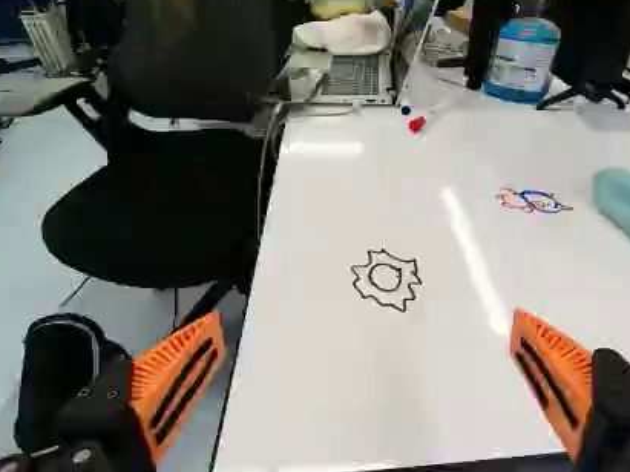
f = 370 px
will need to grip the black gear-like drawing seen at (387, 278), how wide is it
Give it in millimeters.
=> 60 millimeters
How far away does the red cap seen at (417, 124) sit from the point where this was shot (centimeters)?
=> 55.4 centimeters
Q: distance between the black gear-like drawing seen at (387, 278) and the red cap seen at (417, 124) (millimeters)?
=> 319 millimeters
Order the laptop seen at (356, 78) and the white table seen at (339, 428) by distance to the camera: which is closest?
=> The white table
